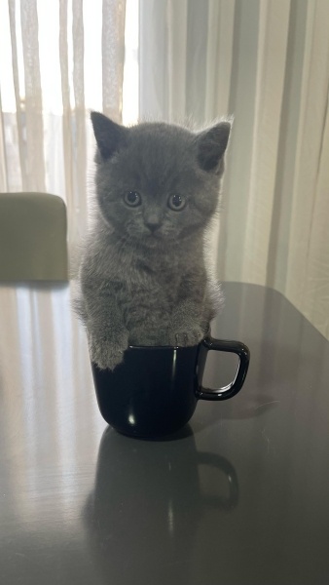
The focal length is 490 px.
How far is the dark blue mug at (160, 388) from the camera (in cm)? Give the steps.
Endpoints: (96, 395), (247, 376)
True span ≈ 14.8 cm
Span in the image = √((247 - 96)² + (395 - 376)²) = 152 px
Distance = focal length · true span / span in the image = 490 · 14.8 / 152 = 47.7 cm
